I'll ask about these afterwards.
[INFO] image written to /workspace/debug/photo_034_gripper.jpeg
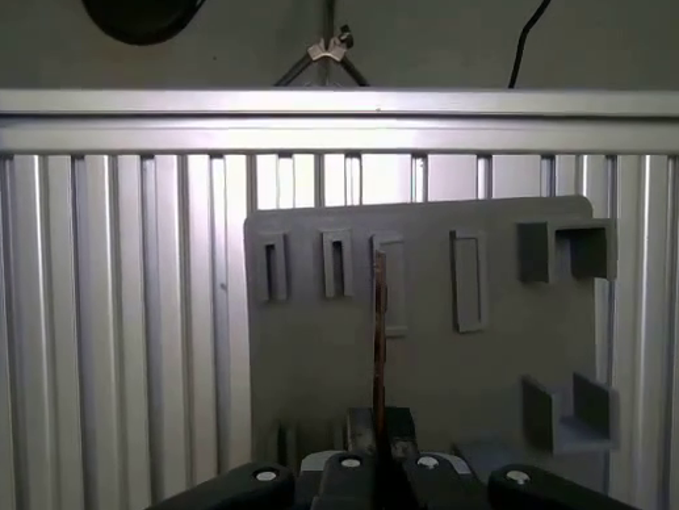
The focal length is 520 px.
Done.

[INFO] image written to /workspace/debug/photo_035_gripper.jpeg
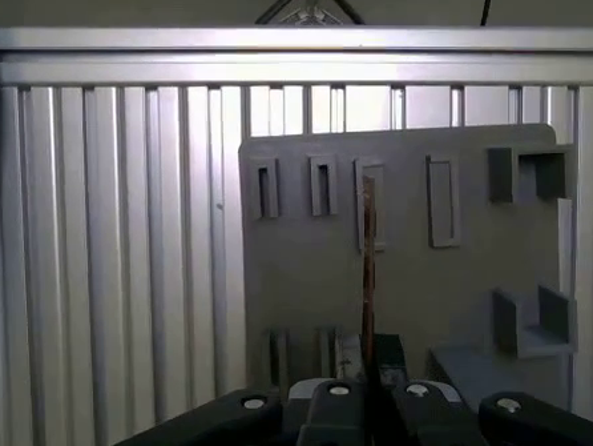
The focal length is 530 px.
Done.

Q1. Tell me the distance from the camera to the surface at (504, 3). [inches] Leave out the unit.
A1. 43.1

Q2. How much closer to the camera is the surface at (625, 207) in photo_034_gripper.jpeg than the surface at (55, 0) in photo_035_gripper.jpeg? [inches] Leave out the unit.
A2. 31.3

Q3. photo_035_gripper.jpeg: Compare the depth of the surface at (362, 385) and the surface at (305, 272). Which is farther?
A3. surface at (305, 272)

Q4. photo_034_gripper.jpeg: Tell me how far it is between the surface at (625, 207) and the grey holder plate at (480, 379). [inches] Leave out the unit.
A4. 5.4

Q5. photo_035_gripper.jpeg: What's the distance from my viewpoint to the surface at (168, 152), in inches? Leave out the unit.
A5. 13.3

